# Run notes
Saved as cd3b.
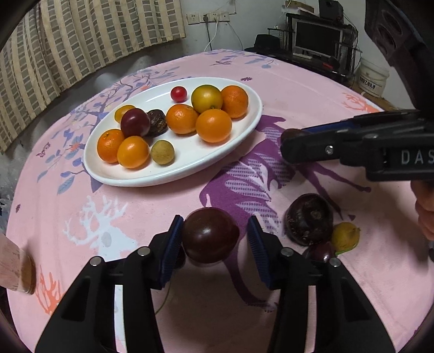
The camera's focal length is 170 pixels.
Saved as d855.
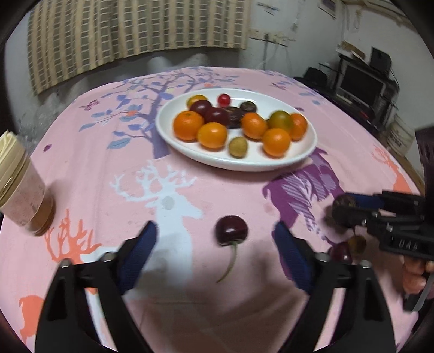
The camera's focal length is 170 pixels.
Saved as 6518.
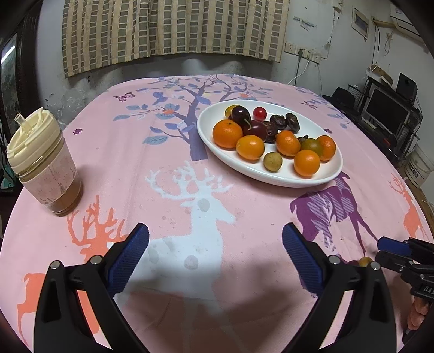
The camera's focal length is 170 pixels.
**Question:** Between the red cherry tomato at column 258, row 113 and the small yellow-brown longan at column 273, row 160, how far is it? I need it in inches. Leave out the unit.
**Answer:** 6.2

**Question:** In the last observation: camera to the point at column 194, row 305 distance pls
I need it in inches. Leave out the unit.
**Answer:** 4.3

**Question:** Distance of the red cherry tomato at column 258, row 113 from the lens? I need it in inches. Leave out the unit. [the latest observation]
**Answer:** 12.6

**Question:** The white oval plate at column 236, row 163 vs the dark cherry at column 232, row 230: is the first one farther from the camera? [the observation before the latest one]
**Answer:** yes

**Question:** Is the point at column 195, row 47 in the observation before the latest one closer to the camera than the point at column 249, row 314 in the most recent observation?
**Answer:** no

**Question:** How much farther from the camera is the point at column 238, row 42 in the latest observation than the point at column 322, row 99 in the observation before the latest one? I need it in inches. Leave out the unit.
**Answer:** 13.2

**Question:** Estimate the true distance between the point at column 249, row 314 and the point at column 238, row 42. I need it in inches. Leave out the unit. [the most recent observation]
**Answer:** 45.6

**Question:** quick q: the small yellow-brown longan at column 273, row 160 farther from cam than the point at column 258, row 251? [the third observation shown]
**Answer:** yes

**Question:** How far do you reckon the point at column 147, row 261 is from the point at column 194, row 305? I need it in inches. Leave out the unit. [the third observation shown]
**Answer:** 2.3

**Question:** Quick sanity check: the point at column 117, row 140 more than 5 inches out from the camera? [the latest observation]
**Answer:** yes

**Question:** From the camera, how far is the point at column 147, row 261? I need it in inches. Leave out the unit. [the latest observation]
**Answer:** 5.2

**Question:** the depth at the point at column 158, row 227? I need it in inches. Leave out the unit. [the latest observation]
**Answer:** 6.3

